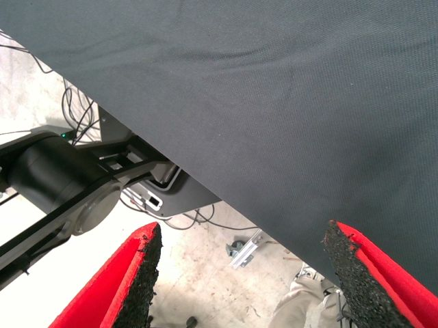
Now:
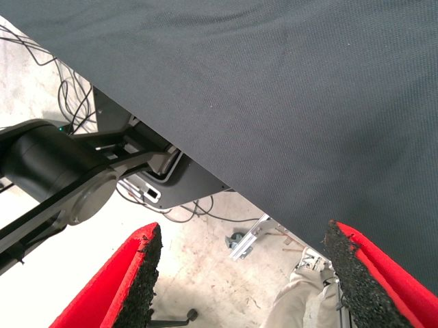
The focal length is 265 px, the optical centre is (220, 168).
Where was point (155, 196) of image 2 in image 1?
[156, 204]
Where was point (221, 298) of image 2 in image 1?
[221, 306]
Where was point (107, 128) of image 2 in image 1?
[111, 137]
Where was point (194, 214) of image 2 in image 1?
[194, 221]
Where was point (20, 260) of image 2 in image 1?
[25, 271]
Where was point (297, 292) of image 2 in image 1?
[297, 301]
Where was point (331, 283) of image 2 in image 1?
[331, 293]
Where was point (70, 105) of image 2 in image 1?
[73, 112]
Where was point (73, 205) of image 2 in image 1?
[78, 216]
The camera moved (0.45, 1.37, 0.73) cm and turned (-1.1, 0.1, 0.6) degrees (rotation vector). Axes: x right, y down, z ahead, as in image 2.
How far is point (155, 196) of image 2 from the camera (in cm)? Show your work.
In image 1: (156, 204)
Lens distortion: small
With the camera's turn undone = (156, 204) rotated by (1.1, -0.1, -0.6) degrees = (156, 200)
Parallax in y = 200 - 196 = 4 px, too small to triangulate
Depth by eye ≈ 100.2 cm
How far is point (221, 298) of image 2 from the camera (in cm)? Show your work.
In image 1: (221, 306)
Lens distortion: small
With the camera's turn undone = (221, 306) rotated by (1.1, -0.1, -0.6) degrees = (222, 300)
Parallax in y = 300 - 298 = 2 px, too small to triangulate
Depth by eye ≈ 168.9 cm
